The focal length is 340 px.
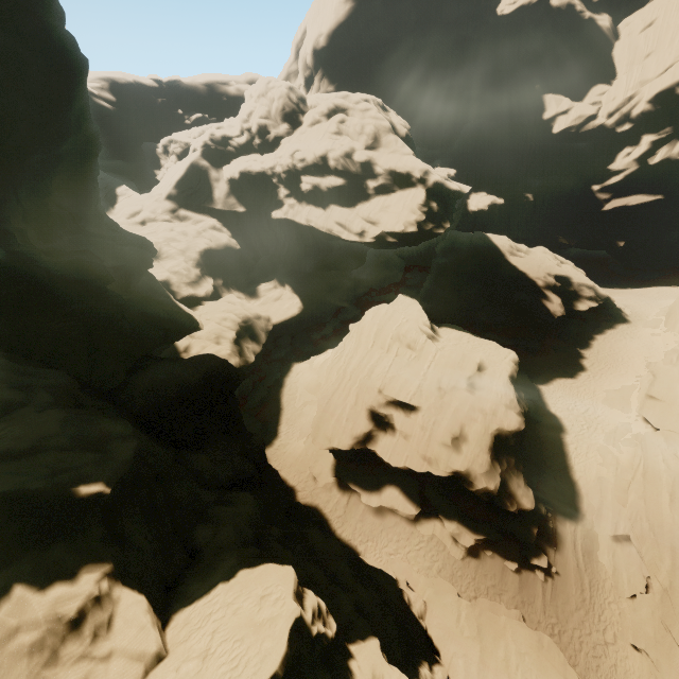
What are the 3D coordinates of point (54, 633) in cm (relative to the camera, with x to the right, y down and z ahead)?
(-729, 753, 869)

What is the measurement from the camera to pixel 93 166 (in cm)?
2275

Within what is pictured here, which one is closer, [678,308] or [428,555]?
[428,555]

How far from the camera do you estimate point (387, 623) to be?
45.8ft

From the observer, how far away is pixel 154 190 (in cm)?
4600

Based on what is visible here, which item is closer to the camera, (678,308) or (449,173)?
(678,308)

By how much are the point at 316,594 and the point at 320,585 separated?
133 cm

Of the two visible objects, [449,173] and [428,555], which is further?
[449,173]

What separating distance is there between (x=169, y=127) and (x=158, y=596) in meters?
73.5

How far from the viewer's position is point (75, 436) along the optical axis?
39.0 feet

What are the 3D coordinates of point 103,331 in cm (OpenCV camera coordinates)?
(-1300, -44, 1870)

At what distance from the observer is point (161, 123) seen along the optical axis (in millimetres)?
60531

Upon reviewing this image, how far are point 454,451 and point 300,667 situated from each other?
15112mm

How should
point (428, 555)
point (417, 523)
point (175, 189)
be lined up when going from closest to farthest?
point (428, 555) < point (417, 523) < point (175, 189)

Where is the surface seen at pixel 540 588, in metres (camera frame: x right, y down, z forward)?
(11.72, 14.51, 19.80)

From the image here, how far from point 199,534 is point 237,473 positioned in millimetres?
4374

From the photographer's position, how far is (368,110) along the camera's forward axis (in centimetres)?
4081

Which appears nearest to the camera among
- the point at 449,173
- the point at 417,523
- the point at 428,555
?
the point at 428,555

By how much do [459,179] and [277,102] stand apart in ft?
118

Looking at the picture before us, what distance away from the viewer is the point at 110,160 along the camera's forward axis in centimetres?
5316

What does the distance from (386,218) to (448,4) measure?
201ft

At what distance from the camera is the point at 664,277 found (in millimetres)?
56656

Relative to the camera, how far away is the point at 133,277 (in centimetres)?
2305
